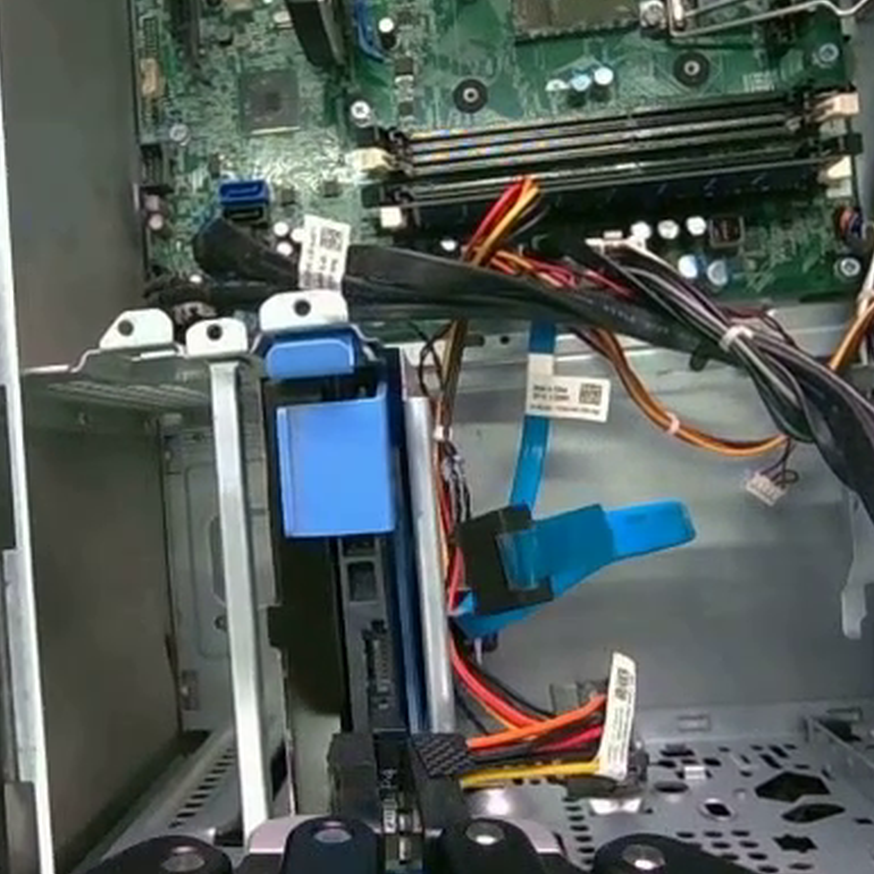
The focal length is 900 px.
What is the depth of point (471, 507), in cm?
32.4
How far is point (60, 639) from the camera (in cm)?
22.2
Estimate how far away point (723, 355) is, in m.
0.244
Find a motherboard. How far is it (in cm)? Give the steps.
Position in the image: (373, 51)
Endpoints: (139, 86), (847, 86)
Apparent size = 847 - 139 = 708 px
Real size ≈ 24.1 cm
Depth = focal length × real size / apparent size = 900 × 24.1 / 708 = 30.6 cm
